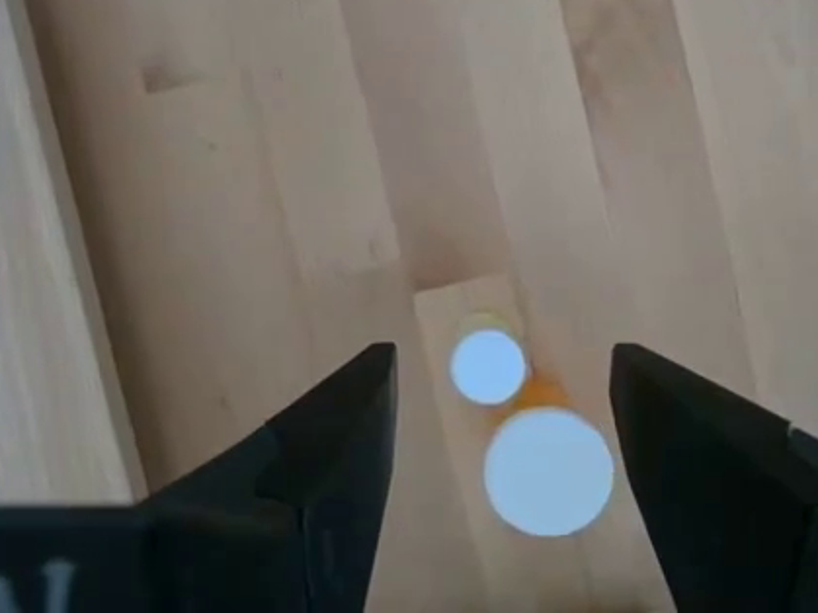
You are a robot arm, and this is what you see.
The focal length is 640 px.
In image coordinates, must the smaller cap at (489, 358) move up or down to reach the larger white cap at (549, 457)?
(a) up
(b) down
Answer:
(b) down
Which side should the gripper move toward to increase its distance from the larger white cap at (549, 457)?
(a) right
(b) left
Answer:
(b) left
